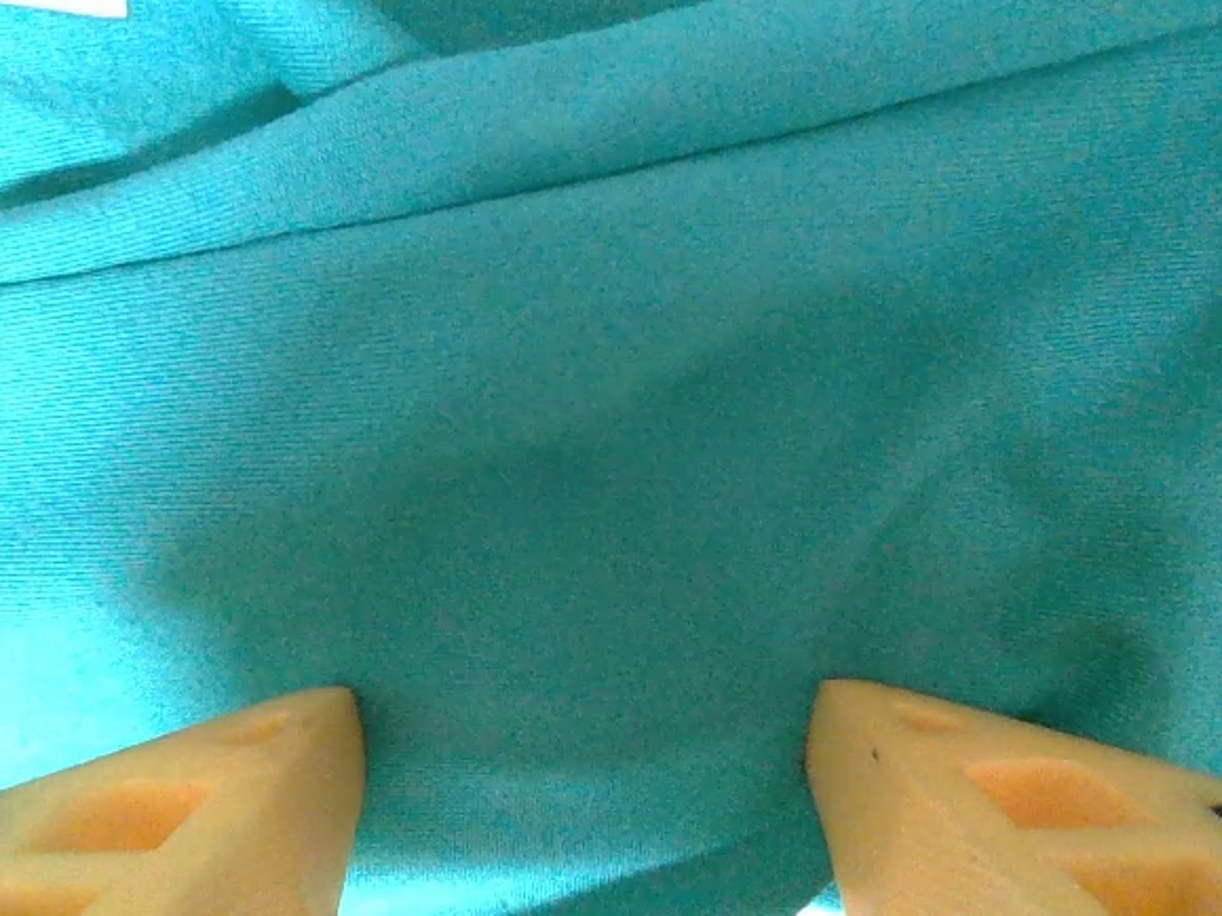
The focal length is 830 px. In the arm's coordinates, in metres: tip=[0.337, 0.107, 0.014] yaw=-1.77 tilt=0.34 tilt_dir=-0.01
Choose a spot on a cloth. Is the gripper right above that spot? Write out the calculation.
Cloth: at (566, 330)
Going straight down, the gripper lands at: (590, 722)
Error right in the image ≈ -0.002 m
Error up in the image ≈ 0.045 m
Image right, in the arm's axes = (cos(yaw), sin(yaw)) = (cos(-1.77), sin(-1.77)) = (-0.198, -0.980)
Image up, in the arm's axes = (-sin(yaw), cos(yaw)) = (0.980, -0.198)
Move = error right · image right + error up · image up = -0.002 · (-0.198, -0.980) + 0.045 · (0.980, -0.198) = (0.044, -0.007) m
New position = tip + move = (0.337, 0.107) + (0.044, -0.007) = (0.381, 0.100) m
Length of the move = √(0.044² + (-0.007)²) = 0.045 m
Lined up (within 0.02 m)? 0.045 ≥ 0.02, so no
